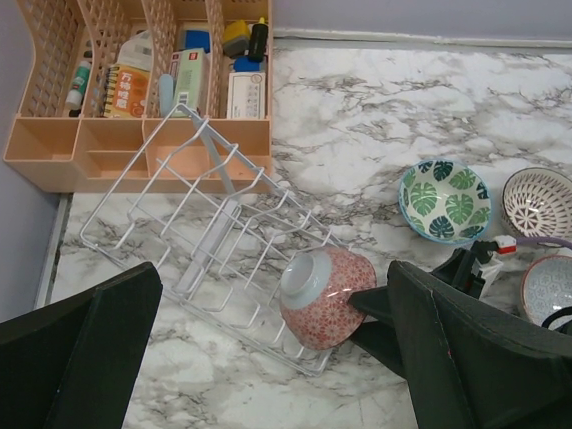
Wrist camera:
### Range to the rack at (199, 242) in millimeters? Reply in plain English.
It's roughly 529 mm from the lens.

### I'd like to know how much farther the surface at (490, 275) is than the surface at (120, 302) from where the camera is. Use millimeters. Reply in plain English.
by 287 mm

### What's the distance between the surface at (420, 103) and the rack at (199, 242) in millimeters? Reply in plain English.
approx 411 mm

